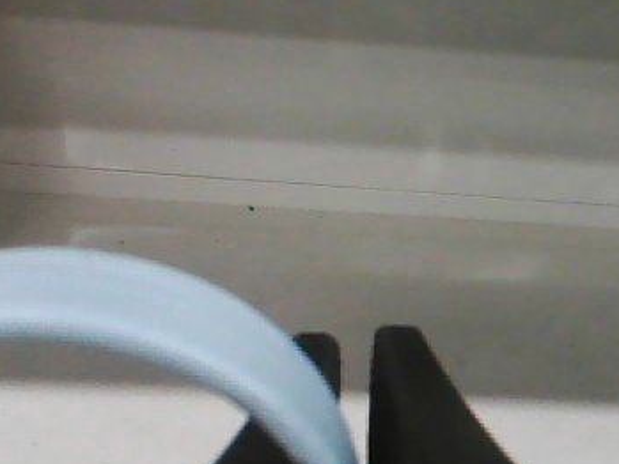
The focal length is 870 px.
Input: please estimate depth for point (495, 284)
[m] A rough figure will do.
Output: 0.55 metres.
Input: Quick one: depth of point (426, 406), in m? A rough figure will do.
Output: 0.09 metres.
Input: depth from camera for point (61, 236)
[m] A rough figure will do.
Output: 0.55 metres.
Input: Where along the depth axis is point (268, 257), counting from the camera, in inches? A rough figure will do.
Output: 22 inches.
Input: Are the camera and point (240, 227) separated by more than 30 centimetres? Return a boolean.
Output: True
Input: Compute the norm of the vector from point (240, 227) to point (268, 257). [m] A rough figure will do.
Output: 0.04 metres.
